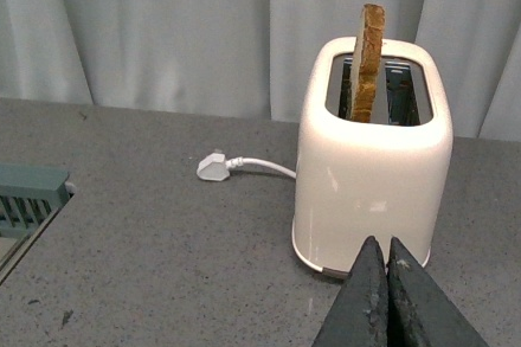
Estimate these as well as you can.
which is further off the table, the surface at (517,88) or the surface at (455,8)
It's the surface at (455,8).
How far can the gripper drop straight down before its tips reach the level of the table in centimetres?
The tips are 27.2 cm up.
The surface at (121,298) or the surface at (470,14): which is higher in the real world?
The surface at (470,14) is higher.
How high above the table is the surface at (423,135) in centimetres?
Its height is 16.2 cm.
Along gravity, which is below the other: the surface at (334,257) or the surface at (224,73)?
It's the surface at (334,257).
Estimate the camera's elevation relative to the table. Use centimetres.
The camera is at 34.7 cm.
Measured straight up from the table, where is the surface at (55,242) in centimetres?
Its height is 0.0 cm.
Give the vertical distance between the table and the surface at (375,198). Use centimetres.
Its height is 11.0 cm.
